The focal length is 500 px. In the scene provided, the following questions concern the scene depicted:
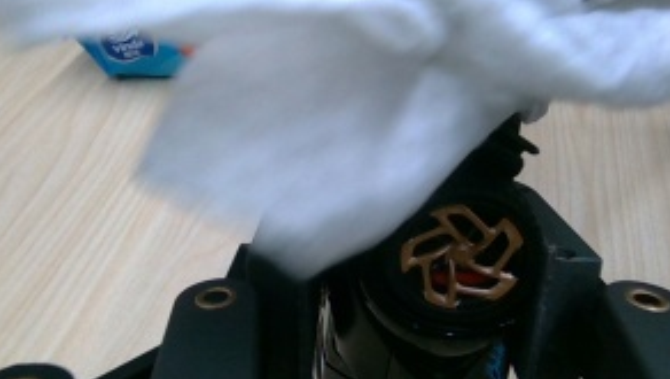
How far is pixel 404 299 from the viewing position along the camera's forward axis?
73mm

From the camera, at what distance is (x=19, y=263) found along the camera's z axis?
242 mm

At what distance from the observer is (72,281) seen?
0.233 metres

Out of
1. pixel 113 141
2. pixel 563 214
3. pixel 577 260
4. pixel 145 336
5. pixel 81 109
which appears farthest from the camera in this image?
pixel 81 109

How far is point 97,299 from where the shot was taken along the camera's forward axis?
226 millimetres

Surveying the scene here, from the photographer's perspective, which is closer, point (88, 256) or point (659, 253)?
point (659, 253)

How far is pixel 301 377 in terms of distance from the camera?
75mm

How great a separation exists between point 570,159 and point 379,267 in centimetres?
22.3

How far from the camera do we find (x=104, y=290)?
22.9 centimetres

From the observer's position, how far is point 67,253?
0.243m

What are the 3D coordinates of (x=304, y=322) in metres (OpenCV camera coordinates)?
(-0.004, 0.019, 0.073)

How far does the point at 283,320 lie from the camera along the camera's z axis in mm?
74

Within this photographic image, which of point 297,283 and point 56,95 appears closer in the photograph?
point 297,283

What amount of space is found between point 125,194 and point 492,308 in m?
0.233

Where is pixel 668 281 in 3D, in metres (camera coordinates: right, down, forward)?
(0.146, 0.040, 0.211)

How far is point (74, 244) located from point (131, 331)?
0.061 metres

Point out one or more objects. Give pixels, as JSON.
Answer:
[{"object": "tissue", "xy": [352, 53]}]

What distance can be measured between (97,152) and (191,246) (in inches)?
3.71
